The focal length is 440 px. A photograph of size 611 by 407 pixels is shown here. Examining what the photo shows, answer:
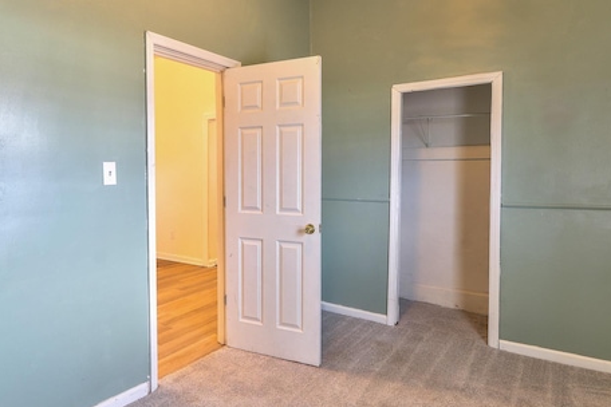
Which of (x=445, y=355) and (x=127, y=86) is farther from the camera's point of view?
(x=445, y=355)

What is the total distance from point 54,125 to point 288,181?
143 cm

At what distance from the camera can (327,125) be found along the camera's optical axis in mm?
4002

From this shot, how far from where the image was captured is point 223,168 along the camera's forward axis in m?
3.15

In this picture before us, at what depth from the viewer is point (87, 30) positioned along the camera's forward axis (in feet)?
6.93

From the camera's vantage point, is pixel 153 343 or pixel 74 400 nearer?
pixel 74 400

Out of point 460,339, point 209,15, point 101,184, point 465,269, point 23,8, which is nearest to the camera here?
point 23,8

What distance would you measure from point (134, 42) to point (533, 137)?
2.64 metres

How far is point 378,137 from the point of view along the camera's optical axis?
378 cm

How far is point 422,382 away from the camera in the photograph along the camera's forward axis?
8.87 ft

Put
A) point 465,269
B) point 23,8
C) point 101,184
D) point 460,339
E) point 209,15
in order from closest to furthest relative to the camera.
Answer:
point 23,8 → point 101,184 → point 209,15 → point 460,339 → point 465,269

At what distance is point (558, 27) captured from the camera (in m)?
3.10

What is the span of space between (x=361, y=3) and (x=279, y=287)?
2492mm

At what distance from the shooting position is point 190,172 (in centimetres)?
616

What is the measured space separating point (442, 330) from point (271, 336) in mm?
1534

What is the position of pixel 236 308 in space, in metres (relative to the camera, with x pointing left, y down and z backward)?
(0.51, 0.78, -3.13)

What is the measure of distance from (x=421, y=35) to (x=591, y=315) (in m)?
2.33

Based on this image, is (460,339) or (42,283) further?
(460,339)

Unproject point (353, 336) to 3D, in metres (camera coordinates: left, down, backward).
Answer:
(-0.37, 1.07, -3.46)

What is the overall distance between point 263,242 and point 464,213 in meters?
2.26

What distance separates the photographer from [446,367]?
9.64 ft

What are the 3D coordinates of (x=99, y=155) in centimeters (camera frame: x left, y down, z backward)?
(106, -24, -217)

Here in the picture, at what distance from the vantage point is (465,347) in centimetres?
331
